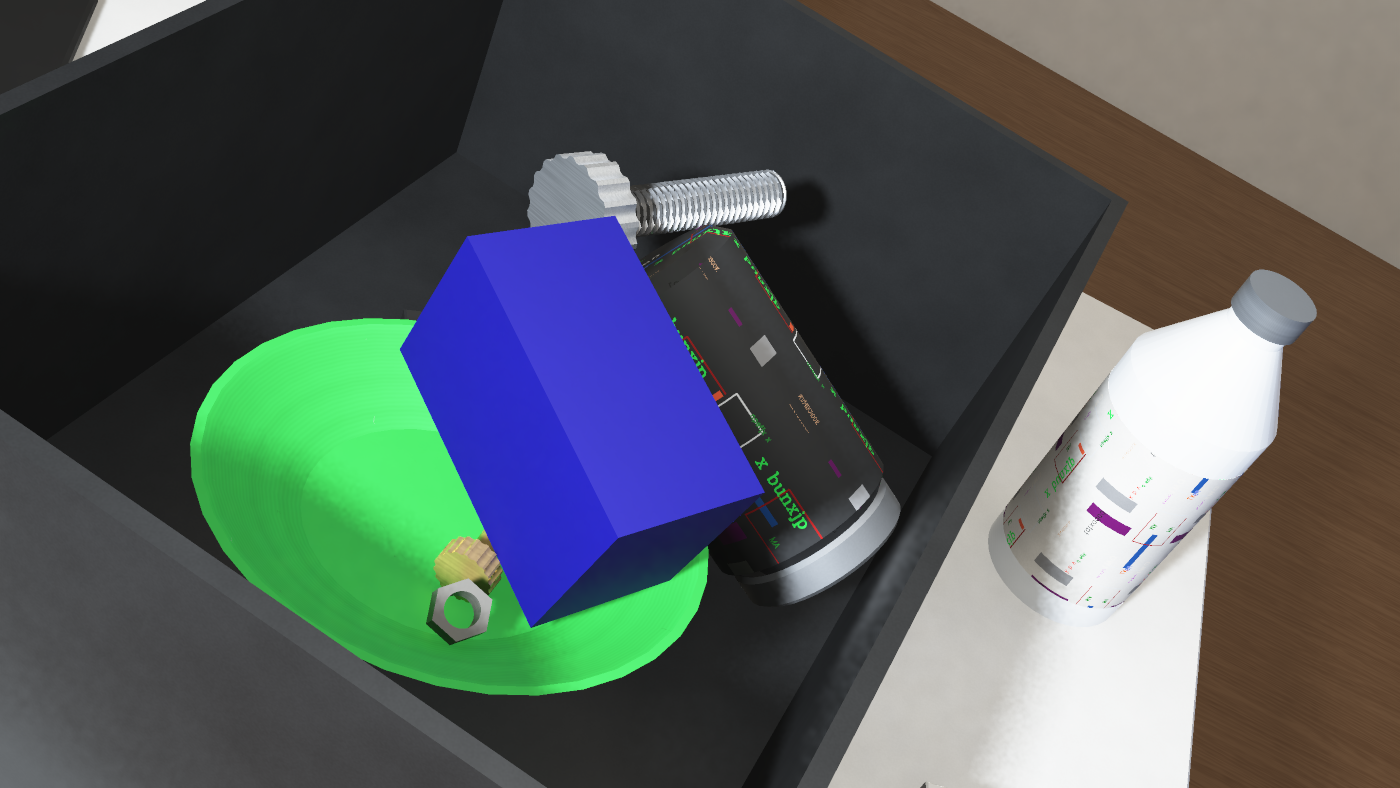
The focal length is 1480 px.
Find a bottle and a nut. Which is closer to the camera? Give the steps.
Bottle: pixel (1149, 455), depth ≈ 61.4 cm
Nut: pixel (474, 599), depth ≈ 42.7 cm
Depths: 42.7 < 61.4
Closer: nut
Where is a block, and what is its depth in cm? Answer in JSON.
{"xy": [575, 415], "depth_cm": 40.5}
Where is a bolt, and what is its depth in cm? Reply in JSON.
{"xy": [652, 204], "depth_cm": 55.4}
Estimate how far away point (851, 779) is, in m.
0.581
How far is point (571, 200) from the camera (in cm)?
53.5
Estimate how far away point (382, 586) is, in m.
0.438
